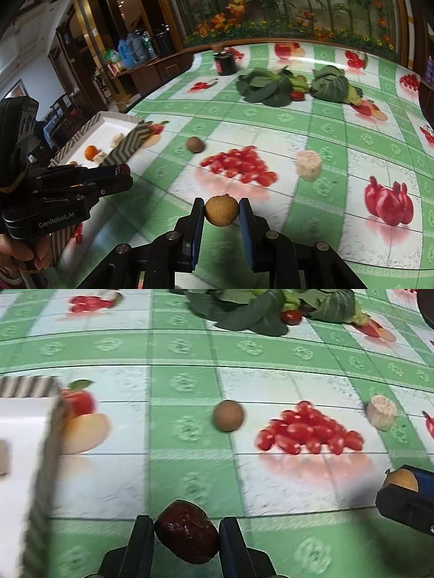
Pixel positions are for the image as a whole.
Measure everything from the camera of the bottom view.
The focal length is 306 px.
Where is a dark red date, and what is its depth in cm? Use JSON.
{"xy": [187, 532], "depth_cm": 11.4}
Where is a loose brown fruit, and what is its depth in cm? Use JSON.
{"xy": [228, 415], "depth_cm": 20.1}
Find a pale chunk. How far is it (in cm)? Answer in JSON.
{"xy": [382, 412], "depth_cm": 21.6}
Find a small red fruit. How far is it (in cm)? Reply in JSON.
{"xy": [291, 317], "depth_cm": 31.3}
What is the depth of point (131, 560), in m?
0.091
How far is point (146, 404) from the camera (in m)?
0.225
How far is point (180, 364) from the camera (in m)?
0.256
